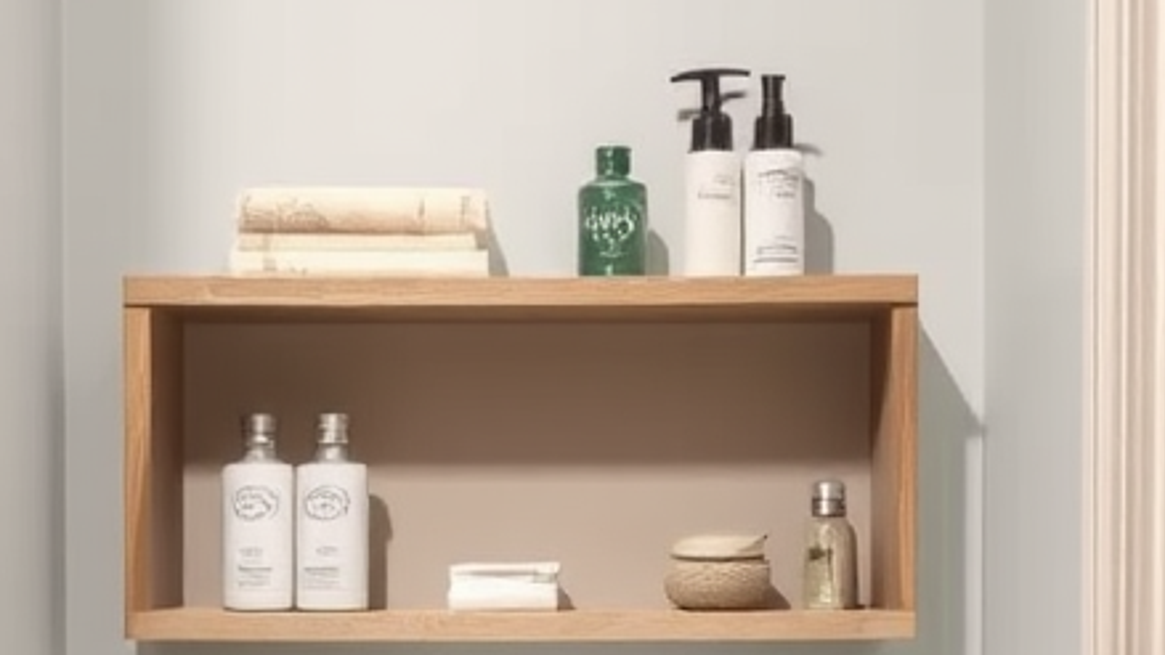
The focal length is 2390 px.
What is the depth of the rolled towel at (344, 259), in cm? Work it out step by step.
Opposite edges: (230, 256), (493, 256)
Physical span: about 23.4 cm
Span in the image = 493 - 230 = 263 px
Depth = focal length * physical span / span in the image = 2390 * 23.4 / 263 = 212.6 cm
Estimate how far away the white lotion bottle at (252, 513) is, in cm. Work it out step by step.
Opposite edges: (257, 411), (257, 613)
Physical span: about 18.3 cm
Span in the image = 613 - 411 = 202 px
Depth = focal length * physical span / span in the image = 2390 * 18.3 / 202 = 216.5 cm
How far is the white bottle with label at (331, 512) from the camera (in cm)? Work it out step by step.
Opposite edges: (333, 411), (331, 613)
Physical span: about 18.2 cm
Span in the image = sqrt((333 - 331)^2 + (613 - 411)^2) = 202 px
Depth = focal length * physical span / span in the image = 2390 * 18.2 / 202 = 215.3 cm
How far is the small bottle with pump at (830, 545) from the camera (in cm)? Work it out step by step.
Opposite edges: (830, 478), (830, 612)
Physical span: about 12.1 cm
Span in the image = 612 - 478 = 134 px
Depth = focal length * physical span / span in the image = 2390 * 12.1 / 134 = 215.8 cm
